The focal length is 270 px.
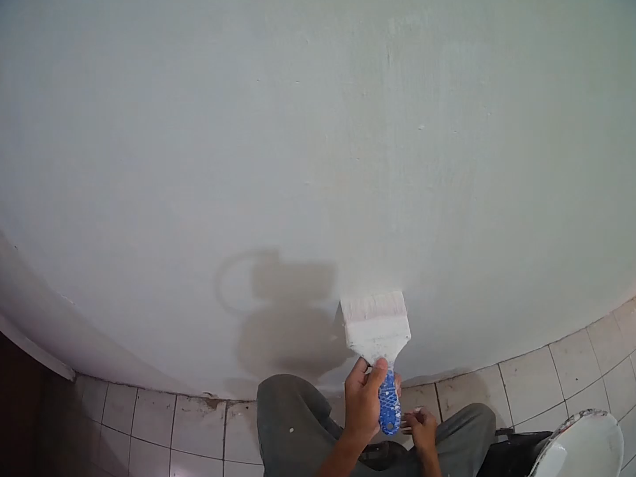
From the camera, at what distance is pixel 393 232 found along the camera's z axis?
33.5cm

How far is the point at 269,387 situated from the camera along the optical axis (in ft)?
1.86

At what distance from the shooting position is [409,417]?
49.1 centimetres

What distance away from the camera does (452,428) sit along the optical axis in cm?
44.6

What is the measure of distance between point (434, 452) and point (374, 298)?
0.36 metres

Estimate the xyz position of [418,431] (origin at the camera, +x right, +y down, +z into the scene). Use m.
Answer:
(0.210, 0.403, 0.432)

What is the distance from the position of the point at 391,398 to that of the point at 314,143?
32.8 centimetres

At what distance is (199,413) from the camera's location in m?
1.00

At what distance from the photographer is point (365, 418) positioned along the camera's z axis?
0.29m

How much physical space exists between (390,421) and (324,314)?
23.4 cm

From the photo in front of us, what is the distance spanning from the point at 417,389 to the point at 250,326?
0.79 meters

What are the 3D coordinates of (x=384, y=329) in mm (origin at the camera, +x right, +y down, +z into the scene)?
(98, 134, 375)

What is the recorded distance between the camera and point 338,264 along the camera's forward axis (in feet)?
1.23

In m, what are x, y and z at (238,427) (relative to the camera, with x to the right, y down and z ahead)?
(-0.349, 0.811, 0.920)

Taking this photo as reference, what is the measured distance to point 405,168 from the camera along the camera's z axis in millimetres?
269

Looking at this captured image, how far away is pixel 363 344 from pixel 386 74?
1.117 ft

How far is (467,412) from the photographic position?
474 millimetres
